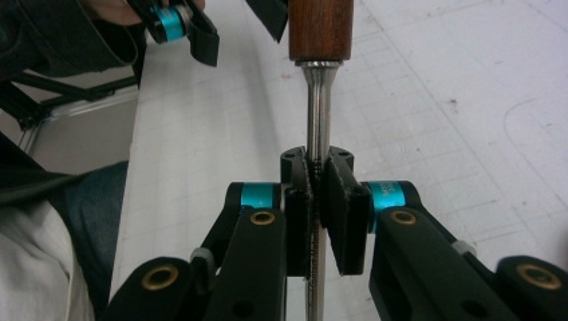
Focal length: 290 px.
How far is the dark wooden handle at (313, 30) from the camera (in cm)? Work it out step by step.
Real span ≈ 1.9 cm
Opposite edges: (290, 30), (351, 30)
Apparent span = 351 − 290 = 61 px
Depth = focal length × real span ÷ apparent span = 290 × 1.9 ÷ 61 = 9.0 cm
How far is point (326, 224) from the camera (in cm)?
9.3
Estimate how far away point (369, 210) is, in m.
0.074
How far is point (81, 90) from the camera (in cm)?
136.3
